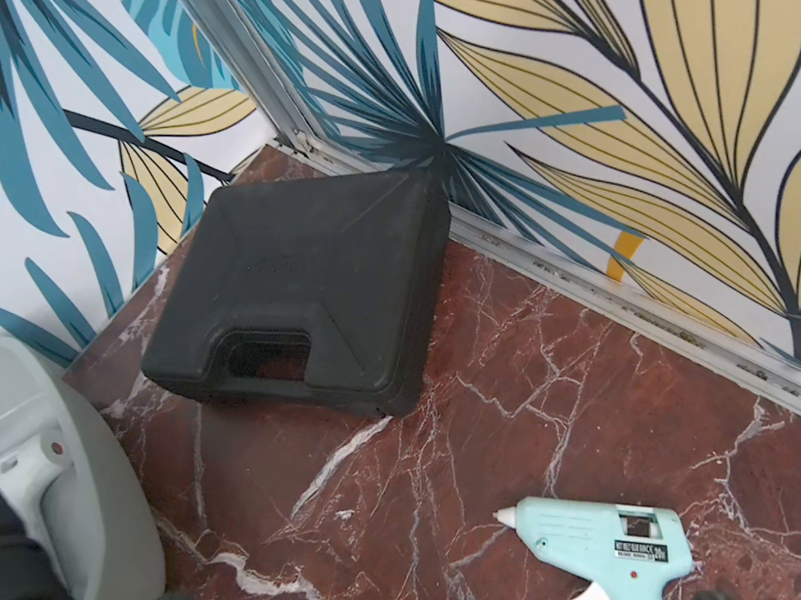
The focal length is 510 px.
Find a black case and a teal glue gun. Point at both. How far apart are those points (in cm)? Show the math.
Black case: pixel (300, 307), depth ~ 39.5 cm
Teal glue gun: pixel (620, 545), depth ~ 29.8 cm
Difference across the image ~ 25.0 cm
Depth difference = 39.5 - 29.8 = 9.7 cm
Distance = sqrt(difference across the image**2 + depth difference**2) = sqrt(25.0**2 + 9.7**2) = 26.8 cm
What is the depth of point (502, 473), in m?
0.361
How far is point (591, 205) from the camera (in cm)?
38.3
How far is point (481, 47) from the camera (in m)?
0.323
